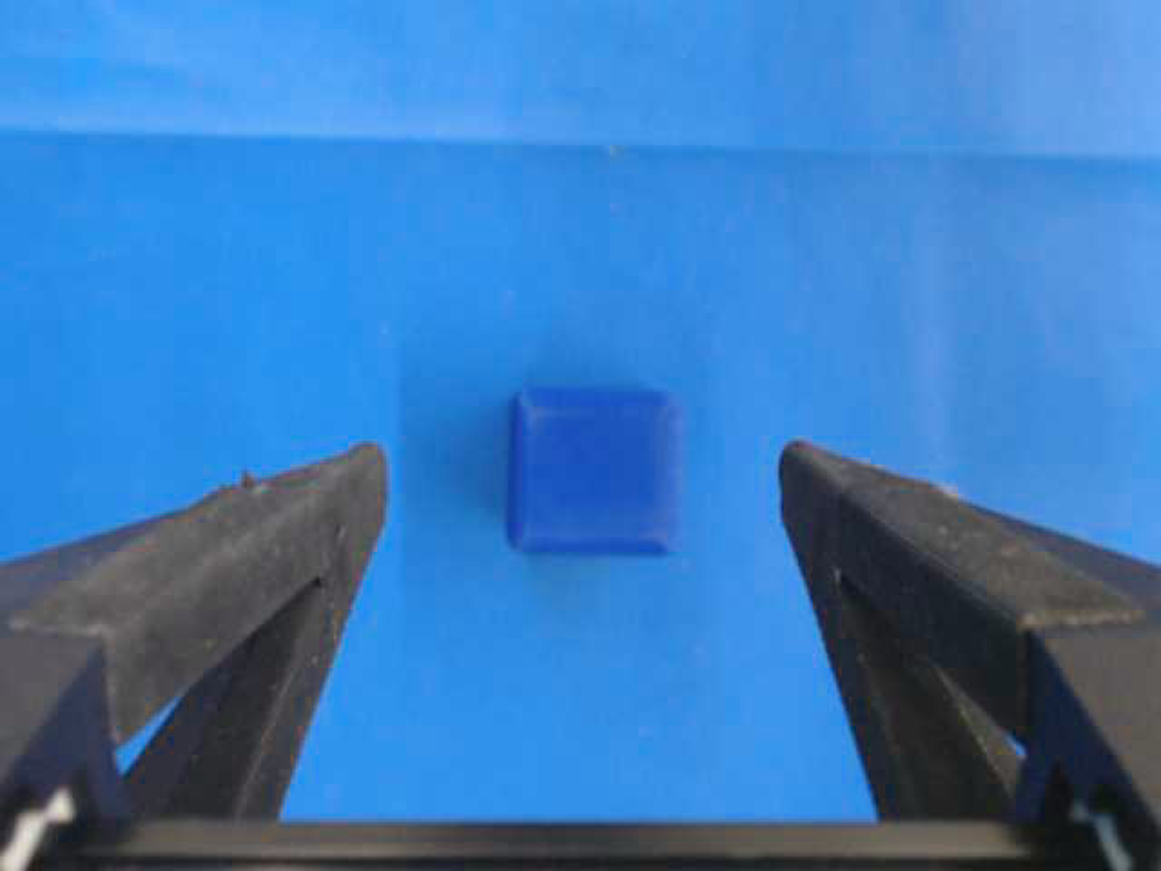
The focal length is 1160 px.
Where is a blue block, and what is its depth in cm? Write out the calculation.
Location: (597, 469)
Edges: (508, 469), (679, 469)
Span in the image = 679 − 508 = 171 px
Physical span ≈ 3.9 cm
Distance from the camera = focal length × physical span ÷ span in the image = 1160 × 3.9 ÷ 171 = 26.5 cm
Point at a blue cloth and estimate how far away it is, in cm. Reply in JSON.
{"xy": [944, 273], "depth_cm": 30.3}
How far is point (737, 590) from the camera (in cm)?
30.4
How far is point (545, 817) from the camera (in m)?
0.306
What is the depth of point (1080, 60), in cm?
30.2
